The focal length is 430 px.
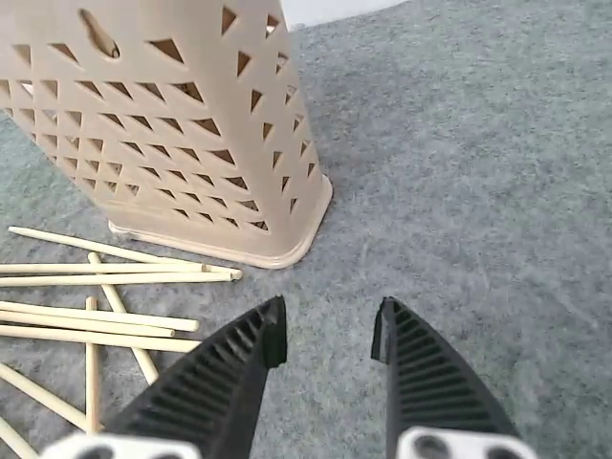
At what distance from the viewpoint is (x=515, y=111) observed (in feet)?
0.866

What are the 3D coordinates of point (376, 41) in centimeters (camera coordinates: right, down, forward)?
(5.0, -15.5, 35.4)

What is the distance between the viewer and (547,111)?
0.846 ft

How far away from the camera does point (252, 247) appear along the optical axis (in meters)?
0.230

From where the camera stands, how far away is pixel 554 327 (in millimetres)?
182

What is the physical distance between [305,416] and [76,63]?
0.538 feet

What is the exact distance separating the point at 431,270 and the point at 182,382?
14.6cm

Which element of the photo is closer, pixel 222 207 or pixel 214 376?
pixel 214 376

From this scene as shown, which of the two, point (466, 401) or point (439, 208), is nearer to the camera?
point (466, 401)

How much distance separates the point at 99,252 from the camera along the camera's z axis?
0.869 feet

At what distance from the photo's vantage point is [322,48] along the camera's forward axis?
36.8cm

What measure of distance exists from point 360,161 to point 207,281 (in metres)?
0.116

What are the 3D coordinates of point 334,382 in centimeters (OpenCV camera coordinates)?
(0.8, 6.6, 18.8)

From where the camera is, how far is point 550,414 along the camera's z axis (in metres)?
0.163

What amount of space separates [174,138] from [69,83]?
4.5cm

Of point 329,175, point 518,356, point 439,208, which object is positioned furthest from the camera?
point 329,175

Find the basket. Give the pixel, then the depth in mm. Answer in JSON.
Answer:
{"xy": [192, 125], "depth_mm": 164}

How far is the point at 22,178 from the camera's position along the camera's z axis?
1.101 feet
